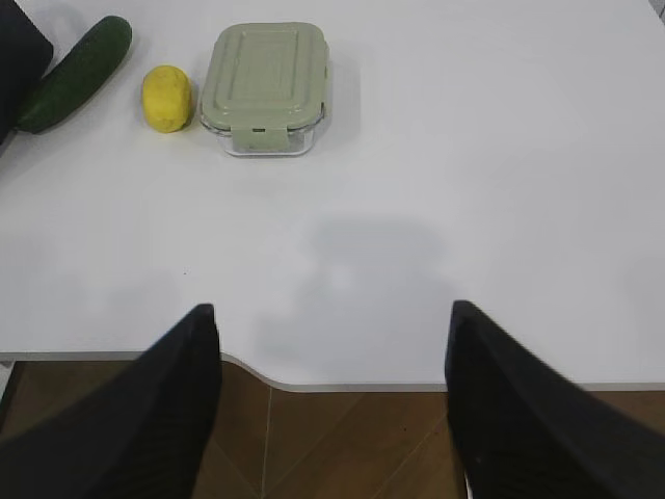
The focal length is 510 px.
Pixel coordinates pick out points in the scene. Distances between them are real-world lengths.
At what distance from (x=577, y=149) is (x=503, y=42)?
158mm

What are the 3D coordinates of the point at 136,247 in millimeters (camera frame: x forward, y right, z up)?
(411, -159, -14)

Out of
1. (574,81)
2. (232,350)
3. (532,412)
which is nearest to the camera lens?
(532,412)

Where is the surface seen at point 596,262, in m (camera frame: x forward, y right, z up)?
(0.383, 0.195, -0.024)

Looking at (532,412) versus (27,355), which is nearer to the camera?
(532,412)

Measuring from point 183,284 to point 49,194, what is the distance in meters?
0.161

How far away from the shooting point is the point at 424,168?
0.443 meters

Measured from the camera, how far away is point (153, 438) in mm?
82

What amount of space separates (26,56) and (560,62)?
52.7cm

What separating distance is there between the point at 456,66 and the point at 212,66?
9.51 inches

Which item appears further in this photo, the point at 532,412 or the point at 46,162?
the point at 46,162

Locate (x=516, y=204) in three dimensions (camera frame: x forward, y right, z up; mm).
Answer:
(417, 149, 21)

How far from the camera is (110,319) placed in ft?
1.234

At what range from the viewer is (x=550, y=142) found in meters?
0.453

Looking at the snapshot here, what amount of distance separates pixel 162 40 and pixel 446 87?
0.315 m

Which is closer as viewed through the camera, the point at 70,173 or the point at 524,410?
the point at 524,410

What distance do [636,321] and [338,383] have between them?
21.0cm

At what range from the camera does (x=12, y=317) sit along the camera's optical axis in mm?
381

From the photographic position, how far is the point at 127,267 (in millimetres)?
401

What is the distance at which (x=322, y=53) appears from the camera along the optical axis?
456 millimetres

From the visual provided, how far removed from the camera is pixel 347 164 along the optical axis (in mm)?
451

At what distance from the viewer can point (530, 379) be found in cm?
8.5

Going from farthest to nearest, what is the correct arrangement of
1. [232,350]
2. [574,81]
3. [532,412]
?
[574,81]
[232,350]
[532,412]
